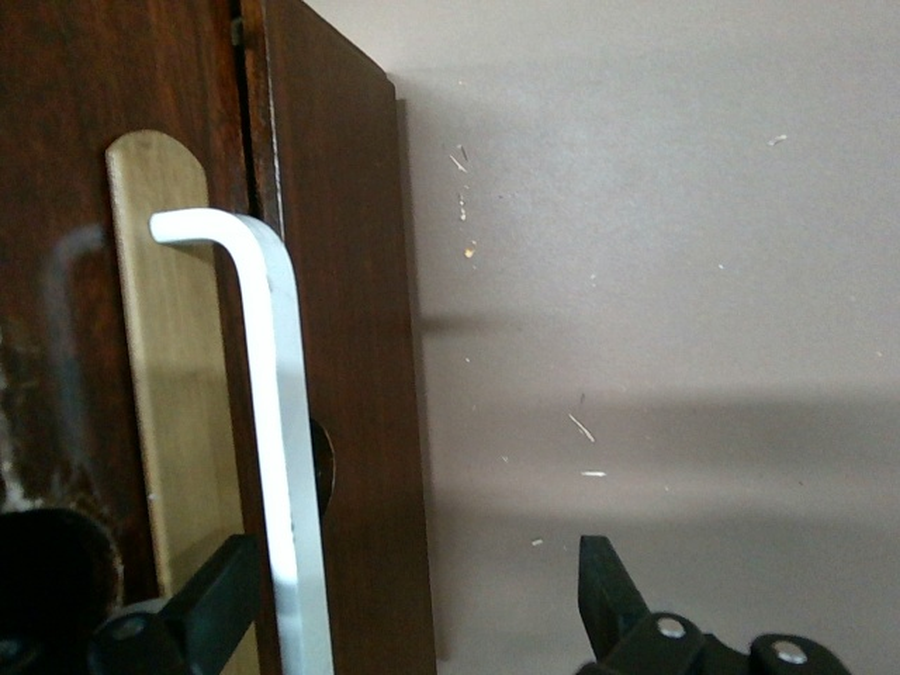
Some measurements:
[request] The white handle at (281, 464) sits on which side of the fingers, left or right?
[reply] left
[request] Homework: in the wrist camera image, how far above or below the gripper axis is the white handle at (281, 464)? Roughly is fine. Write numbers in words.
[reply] four centimetres up
